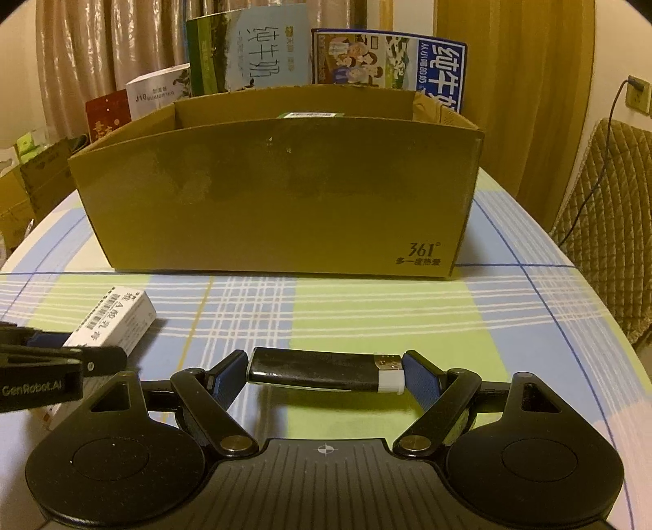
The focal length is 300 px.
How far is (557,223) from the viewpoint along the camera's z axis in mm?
654

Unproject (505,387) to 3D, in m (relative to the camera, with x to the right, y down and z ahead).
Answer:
(0.058, 0.035, 0.083)

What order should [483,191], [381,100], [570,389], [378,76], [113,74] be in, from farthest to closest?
1. [113,74]
2. [378,76]
3. [483,191]
4. [381,100]
5. [570,389]

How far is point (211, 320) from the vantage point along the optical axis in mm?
218

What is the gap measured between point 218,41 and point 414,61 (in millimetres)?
334

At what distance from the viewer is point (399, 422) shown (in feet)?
0.512

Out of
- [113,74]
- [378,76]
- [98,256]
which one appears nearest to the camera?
[98,256]

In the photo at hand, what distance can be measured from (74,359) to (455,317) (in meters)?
0.252

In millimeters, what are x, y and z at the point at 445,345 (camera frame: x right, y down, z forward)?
(82, 44, 197)

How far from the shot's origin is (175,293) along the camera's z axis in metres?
0.239

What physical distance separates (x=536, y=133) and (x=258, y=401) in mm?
840

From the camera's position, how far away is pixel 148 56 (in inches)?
37.76

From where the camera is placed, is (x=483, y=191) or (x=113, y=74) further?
(x=113, y=74)

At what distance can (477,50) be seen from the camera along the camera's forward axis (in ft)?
1.486

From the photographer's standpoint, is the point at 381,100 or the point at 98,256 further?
the point at 381,100

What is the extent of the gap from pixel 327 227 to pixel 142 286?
0.180 metres

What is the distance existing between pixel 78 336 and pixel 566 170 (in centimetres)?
106.4

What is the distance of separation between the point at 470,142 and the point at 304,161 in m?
0.109

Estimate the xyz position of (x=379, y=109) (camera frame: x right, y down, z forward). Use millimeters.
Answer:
(66, -214, 331)

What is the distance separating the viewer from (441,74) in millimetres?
424

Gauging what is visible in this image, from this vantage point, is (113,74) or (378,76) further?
(113,74)

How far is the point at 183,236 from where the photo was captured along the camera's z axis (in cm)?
22.9

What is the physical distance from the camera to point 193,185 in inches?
7.72
